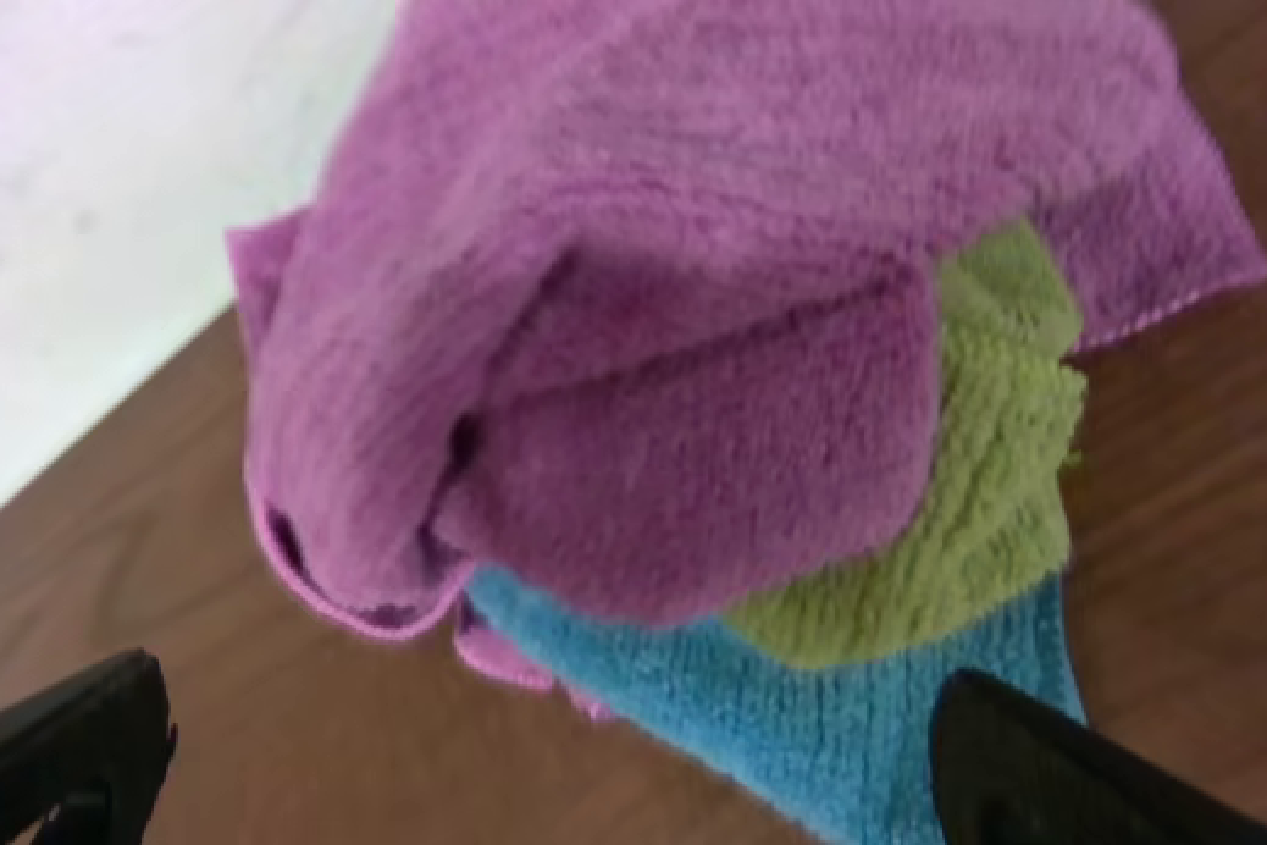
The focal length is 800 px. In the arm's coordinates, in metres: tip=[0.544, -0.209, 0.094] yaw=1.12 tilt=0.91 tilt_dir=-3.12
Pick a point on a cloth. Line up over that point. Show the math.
Cloth: pixel (982, 545)
Where the gripper would land: (730, 727)
Gap right in the picture ≈ 0.049 m
Gap up in the picture ≈ 0.026 m
Picture right, in the arm's axes = (cos(yaw), sin(yaw)) = (cos(1.12), sin(1.12)) = (0.436, 0.900)
Picture up, in the arm's axes = (-sin(yaw), cos(yaw)) = (-0.900, 0.436)
Move = gap right × picture right + gap up × picture up = 0.049 × (0.436, 0.900) + 0.026 × (-0.900, 0.436) = (-0.002, 0.055) m
Target = tip + move = (0.544, -0.209) + (-0.002, 0.055) = (0.542, -0.154) m
Distance to move = √((-0.002)² + 0.055²) = 0.055 m
Lined up to begin with (within 0.02 m)? 0.055 ≥ 0.02, so no
